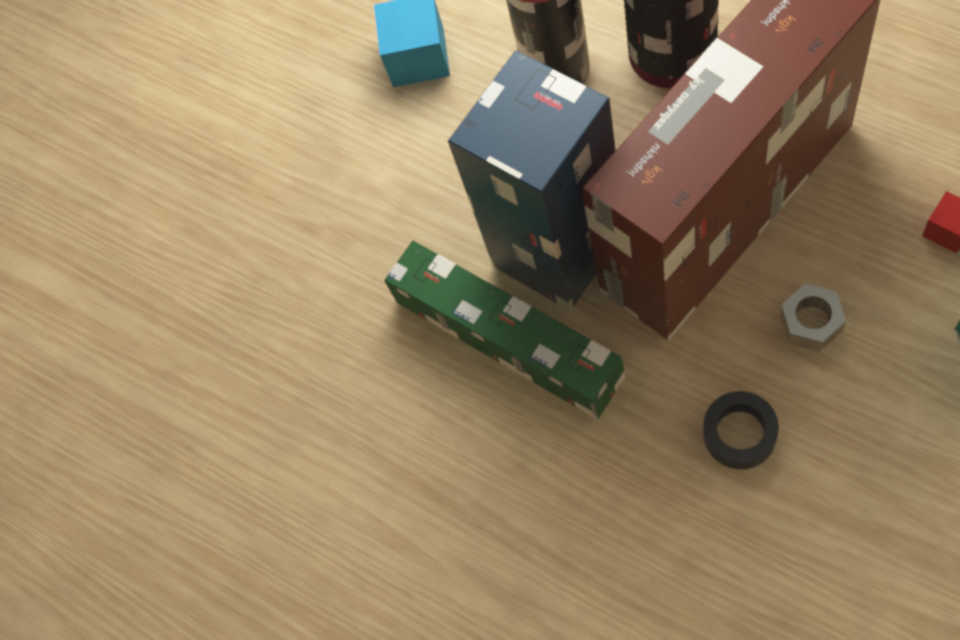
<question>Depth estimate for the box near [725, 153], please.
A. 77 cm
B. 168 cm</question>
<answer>A</answer>
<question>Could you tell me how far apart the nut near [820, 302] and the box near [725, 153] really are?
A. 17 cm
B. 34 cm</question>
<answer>A</answer>
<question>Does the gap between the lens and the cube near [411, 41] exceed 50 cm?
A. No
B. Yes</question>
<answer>B</answer>
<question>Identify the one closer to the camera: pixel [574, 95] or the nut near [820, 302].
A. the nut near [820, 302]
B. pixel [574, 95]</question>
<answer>B</answer>
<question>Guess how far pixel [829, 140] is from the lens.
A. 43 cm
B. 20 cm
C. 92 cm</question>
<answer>C</answer>
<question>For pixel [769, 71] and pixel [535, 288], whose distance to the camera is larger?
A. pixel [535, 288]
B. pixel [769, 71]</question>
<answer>A</answer>
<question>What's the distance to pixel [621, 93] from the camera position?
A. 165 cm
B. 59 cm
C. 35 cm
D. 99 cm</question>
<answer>D</answer>
